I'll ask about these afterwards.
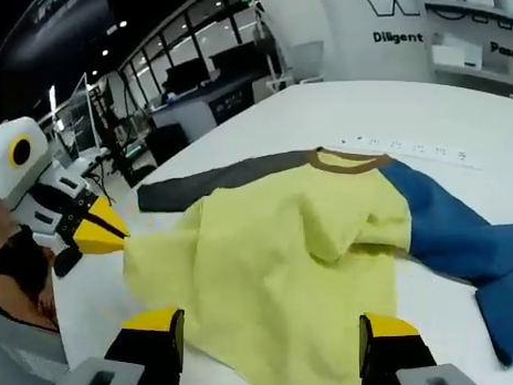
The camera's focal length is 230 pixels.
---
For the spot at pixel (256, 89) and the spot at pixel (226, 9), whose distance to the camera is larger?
The spot at pixel (226, 9).
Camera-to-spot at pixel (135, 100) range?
546 centimetres.
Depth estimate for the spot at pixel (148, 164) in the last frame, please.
323 centimetres.
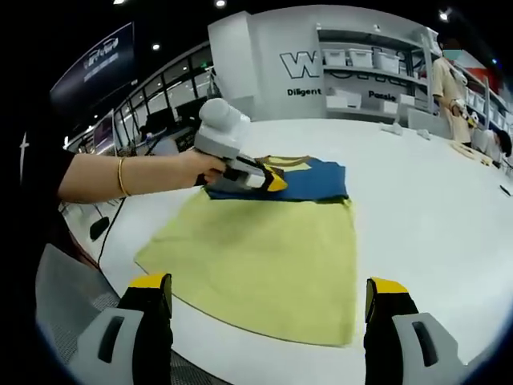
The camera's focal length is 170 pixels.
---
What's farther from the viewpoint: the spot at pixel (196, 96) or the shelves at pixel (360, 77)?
The spot at pixel (196, 96).
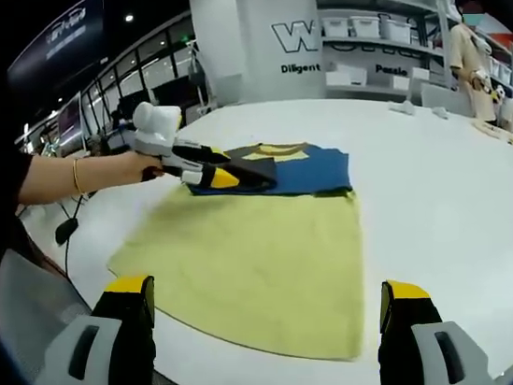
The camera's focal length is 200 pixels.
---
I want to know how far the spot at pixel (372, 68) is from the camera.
186 centimetres.
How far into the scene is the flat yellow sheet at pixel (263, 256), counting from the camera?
23 centimetres.
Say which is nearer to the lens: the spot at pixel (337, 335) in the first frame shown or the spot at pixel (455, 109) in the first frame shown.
The spot at pixel (337, 335) in the first frame shown.
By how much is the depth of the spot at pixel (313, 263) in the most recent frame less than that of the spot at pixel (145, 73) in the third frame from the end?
469 centimetres.
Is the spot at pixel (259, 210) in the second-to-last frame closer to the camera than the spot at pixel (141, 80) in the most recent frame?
Yes.
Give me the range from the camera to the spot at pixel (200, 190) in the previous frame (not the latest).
41 centimetres.
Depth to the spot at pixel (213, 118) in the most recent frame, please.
98 centimetres.
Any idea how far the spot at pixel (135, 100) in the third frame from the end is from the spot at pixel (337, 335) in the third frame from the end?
685 centimetres.
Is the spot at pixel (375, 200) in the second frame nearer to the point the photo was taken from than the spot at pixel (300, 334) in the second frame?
No.
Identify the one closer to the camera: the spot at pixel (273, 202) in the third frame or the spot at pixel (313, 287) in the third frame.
The spot at pixel (313, 287) in the third frame.
